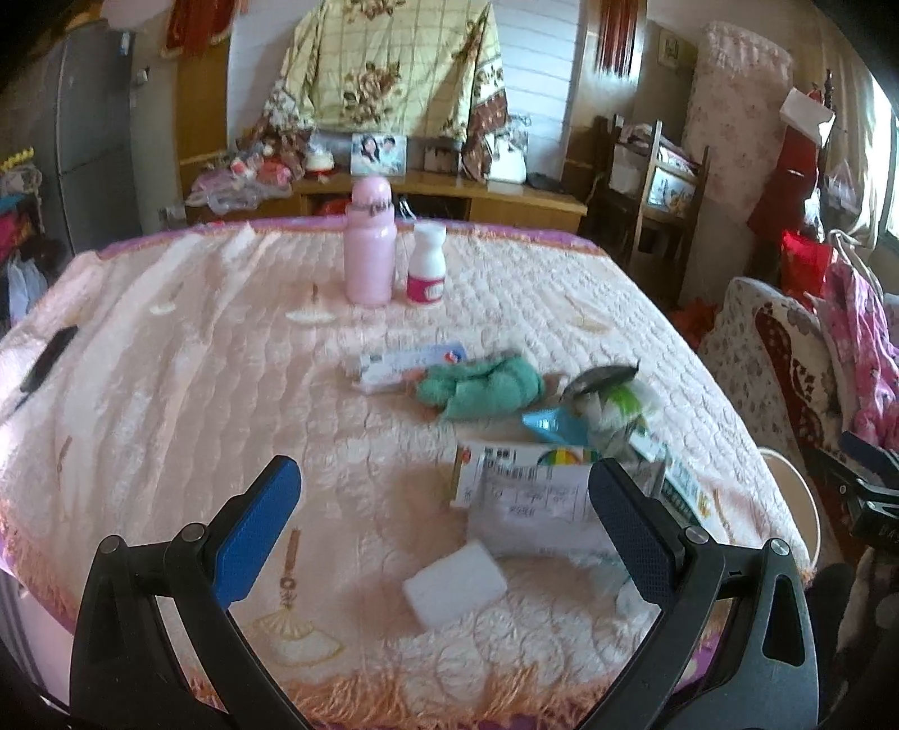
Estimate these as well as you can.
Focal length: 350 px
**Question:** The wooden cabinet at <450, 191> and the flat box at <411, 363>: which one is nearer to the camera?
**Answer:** the flat box

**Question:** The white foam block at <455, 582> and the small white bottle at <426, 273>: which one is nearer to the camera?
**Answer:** the white foam block

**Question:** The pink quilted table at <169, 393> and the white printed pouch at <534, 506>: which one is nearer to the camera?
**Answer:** the white printed pouch

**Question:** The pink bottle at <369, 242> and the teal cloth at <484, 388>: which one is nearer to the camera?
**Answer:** the teal cloth

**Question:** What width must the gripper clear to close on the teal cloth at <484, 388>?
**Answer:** 55 millimetres

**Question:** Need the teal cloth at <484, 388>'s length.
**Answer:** 115 millimetres

